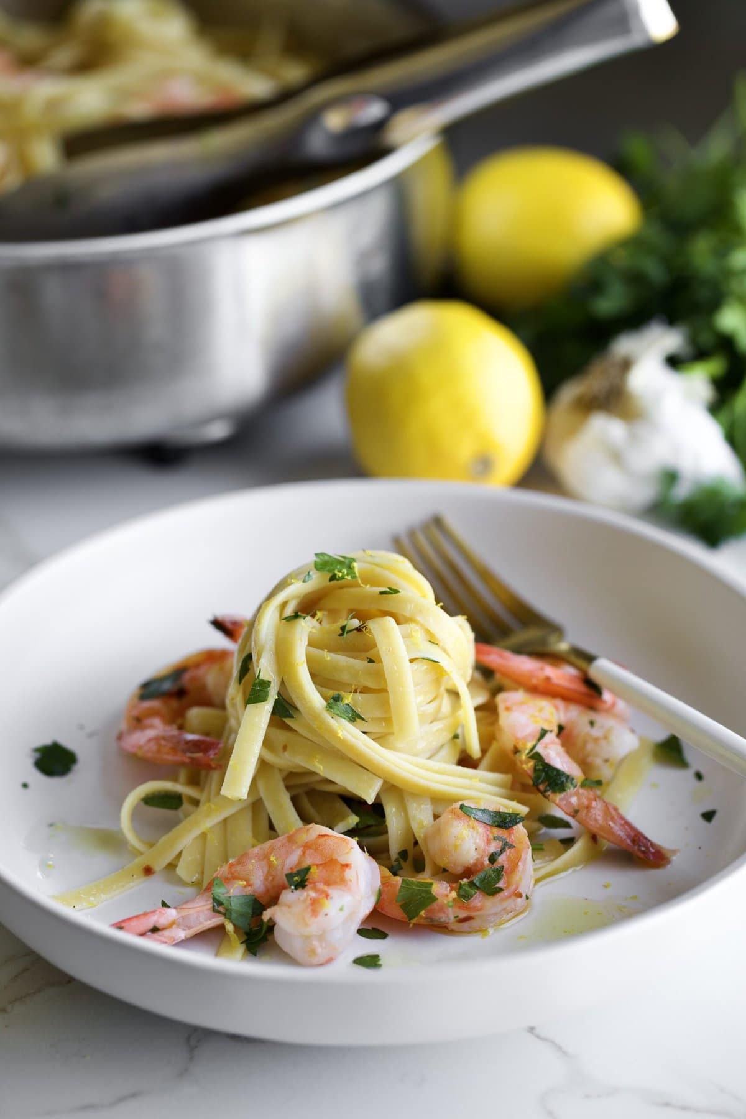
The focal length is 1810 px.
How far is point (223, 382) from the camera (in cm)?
66.4
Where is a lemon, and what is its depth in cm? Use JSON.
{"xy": [443, 396], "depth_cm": 64.3}
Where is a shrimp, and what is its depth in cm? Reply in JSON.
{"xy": [291, 893], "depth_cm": 43.4}
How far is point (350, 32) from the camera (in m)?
0.82
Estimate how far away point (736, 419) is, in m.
0.69
